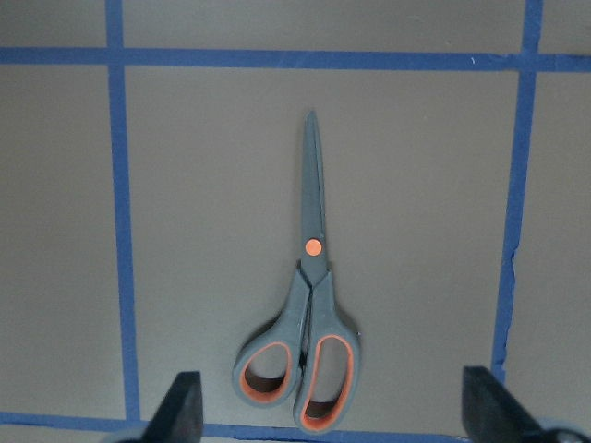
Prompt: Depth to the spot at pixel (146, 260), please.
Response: 26.9 cm.

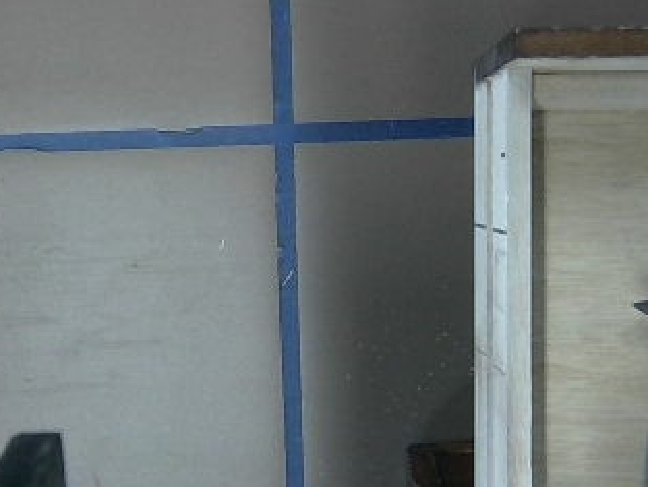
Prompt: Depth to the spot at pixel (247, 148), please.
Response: 48.3 cm.

